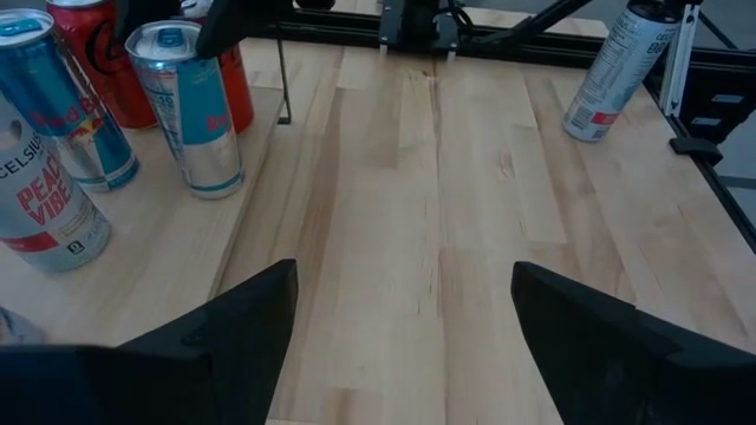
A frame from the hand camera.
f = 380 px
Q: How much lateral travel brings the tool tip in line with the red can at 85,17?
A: left: 24.5cm
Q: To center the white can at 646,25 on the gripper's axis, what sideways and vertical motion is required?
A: right: 25.9cm / up: 10.7cm
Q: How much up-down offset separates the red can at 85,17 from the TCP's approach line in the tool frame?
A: up: 10.2cm
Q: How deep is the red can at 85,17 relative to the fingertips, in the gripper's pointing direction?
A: 23.8cm
